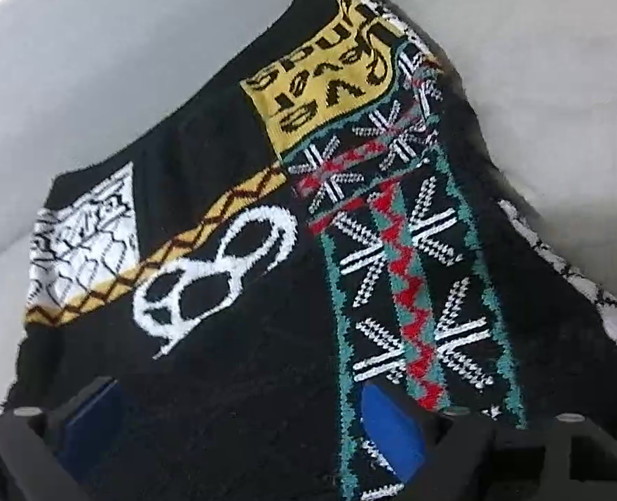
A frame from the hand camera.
Of pixel (205, 321) and pixel (410, 15), the camera is farther from pixel (410, 15).
The vector from pixel (110, 51) to pixel (205, 321) has a length of 348 mm.
The estimated depth of pixel (462, 289) from the camera is 247 mm.
From where the picture was taken, pixel (133, 303) is about 410 mm away.
The actual distance between pixel (410, 15) and pixel (132, 365) is close to 363 mm.
Measured from the camera, pixel (110, 51) is 505 mm away.
From the lens, pixel (132, 365) is about 363 mm away.
